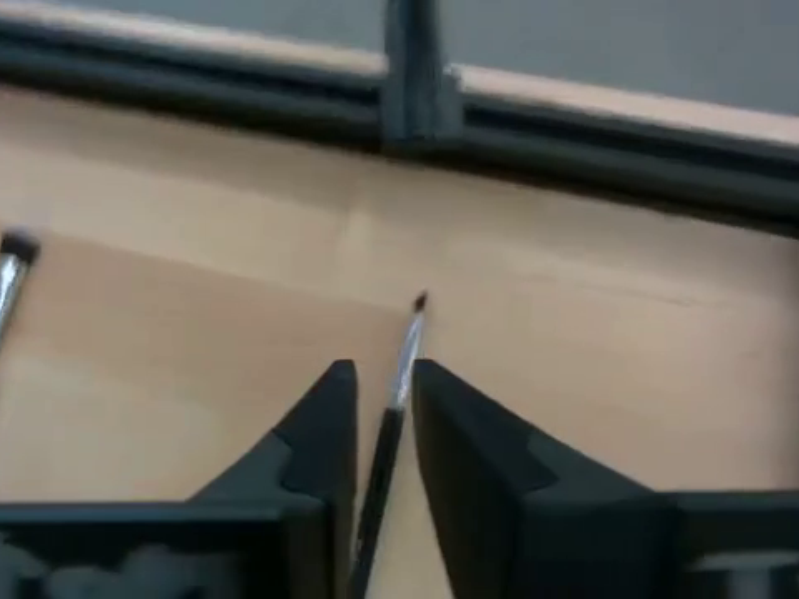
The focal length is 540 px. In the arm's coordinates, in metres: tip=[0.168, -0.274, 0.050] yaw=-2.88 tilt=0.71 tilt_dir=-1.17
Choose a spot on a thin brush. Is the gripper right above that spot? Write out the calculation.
Thin brush: at (393, 400)
Going straight down, the gripper lands at: (399, 419)
Error right in the picture ≈ -0.002 m
Error up in the picture ≈ 0.006 m
Picture right, in the arm's axes = (cos(yaw), sin(yaw)) = (cos(-2.88), sin(-2.88)) = (-0.966, -0.259)
Picture up, in the arm's axes = (-sin(yaw), cos(yaw)) = (0.259, -0.966)
Move = error right × picture right + error up × picture up = -0.002 × (-0.966, -0.259) + 0.006 × (0.259, -0.966) = (0.003, -0.005) m
Target = tip + move = (0.168, -0.274) + (0.003, -0.005) = (0.171, -0.279) m
Distance to move = √(0.003² + (-0.005)²) = 0.006 m
Lined up (within 0.02 m)? 0.006 < 0.02, so yes
